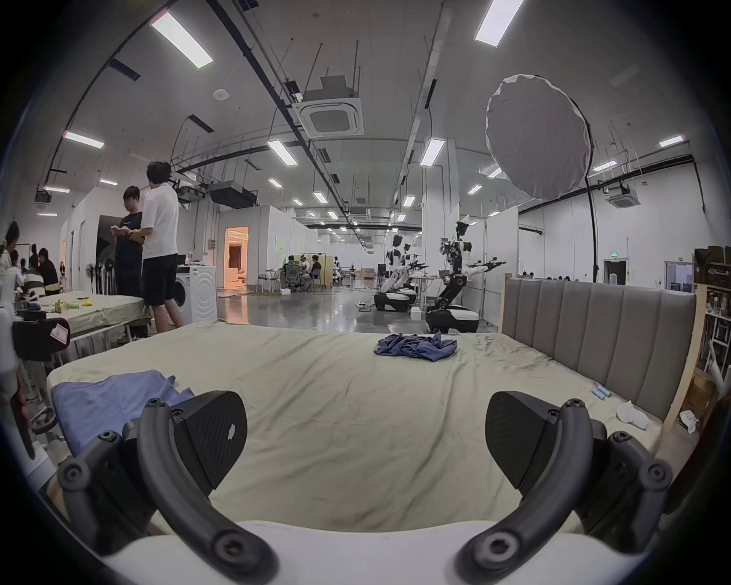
### How much more depth does the spot at (179, 240) have than the spot at (316, 408)? [meters]
5.13 m behind.

### The spot at (254, 329) closer than 0.5 m to the lens? (Y/N)
N

### From the camera, how far is the spot at (456, 156)? [meters]
Roughly 5.83 m.

### depth of the spot at (398, 264)
[meters]
4.31 m.

